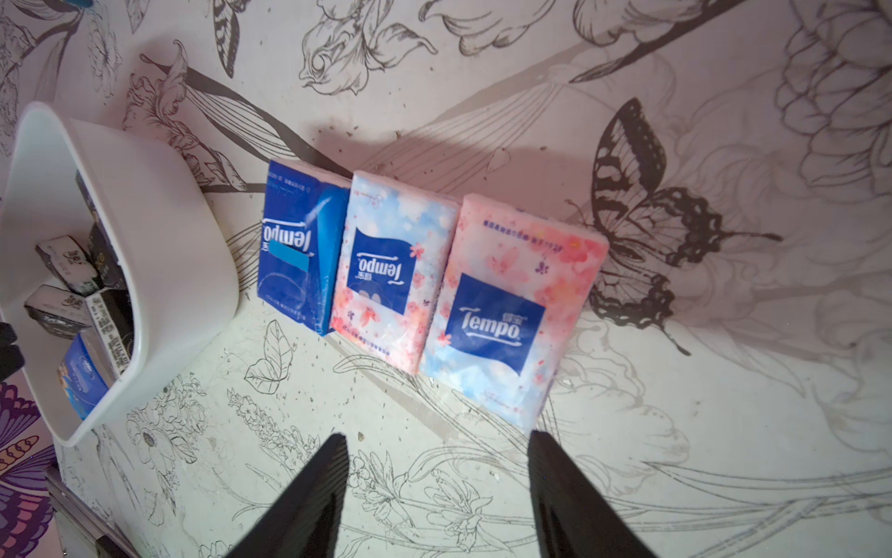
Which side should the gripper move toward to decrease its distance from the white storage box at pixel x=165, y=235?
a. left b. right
a
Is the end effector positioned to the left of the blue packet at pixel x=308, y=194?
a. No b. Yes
a
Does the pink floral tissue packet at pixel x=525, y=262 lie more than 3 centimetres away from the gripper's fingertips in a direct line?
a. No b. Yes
b
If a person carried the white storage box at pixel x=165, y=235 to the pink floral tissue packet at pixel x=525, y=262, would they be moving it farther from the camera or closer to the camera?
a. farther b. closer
b
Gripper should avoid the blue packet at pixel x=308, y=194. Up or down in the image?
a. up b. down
b
